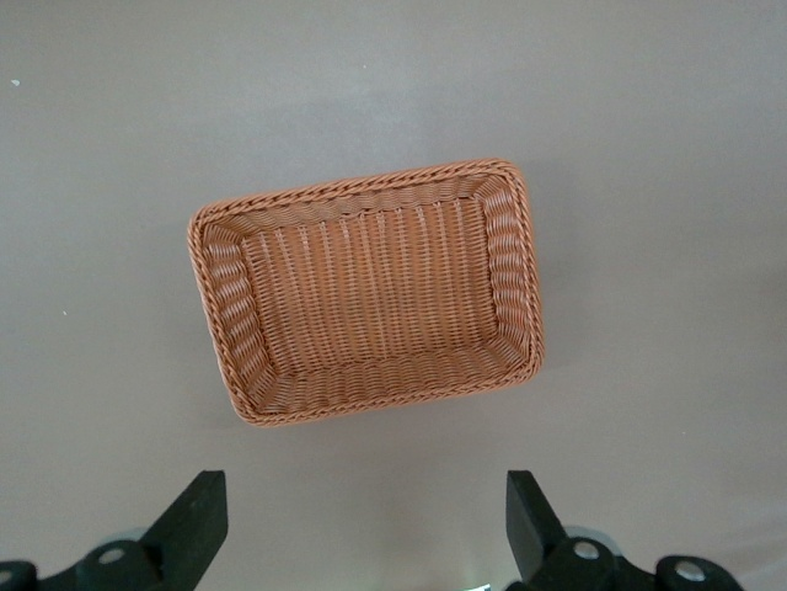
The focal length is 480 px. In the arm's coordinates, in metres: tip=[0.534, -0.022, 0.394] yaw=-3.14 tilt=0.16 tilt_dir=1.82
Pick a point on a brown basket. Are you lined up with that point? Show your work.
Brown basket: at (373, 292)
Where the gripper would land: (373, 271)
Gap right in the picture ≈ -0.001 m
Gap up in the picture ≈ -0.024 m
Picture right, in the arm's axes = (cos(yaw), sin(yaw)) = (cos(-3.14), sin(-3.14)) = (-1.000, -0.002)
Picture up, in the arm's axes = (-sin(yaw), cos(yaw)) = (0.002, -1.000)
Move = gap right × picture right + gap up × picture up = -0.001 × (-1.000, -0.002) + (-0.024) × (0.002, -1.000) = (0.001, 0.024) m
Goal = tip + move = (0.534, -0.022) + (0.001, 0.024) = (0.535, 0.002) m
Distance to move = √(0.001² + 0.024²) = 0.024 m
Lined up (within 0.02 m)? 0.024 ≥ 0.02, so no
